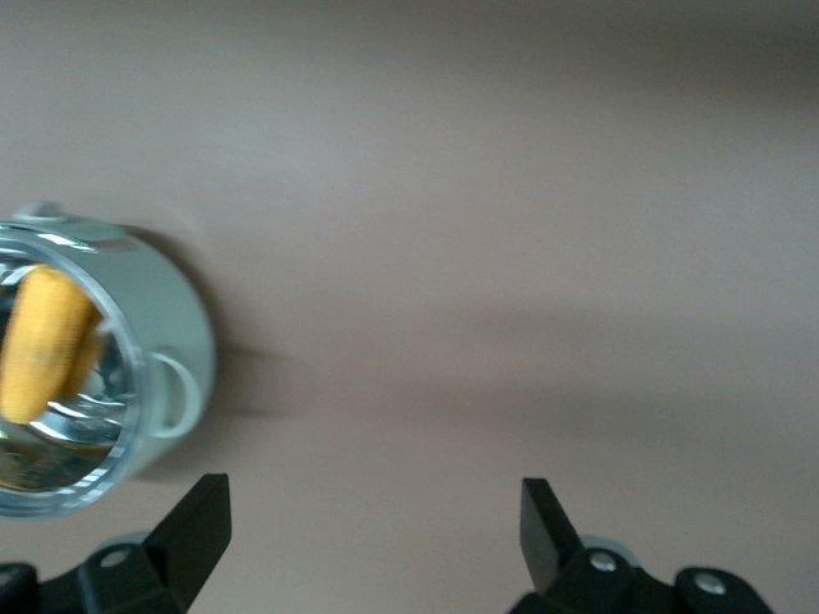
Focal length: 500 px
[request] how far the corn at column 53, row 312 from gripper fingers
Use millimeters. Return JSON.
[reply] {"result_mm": 377}
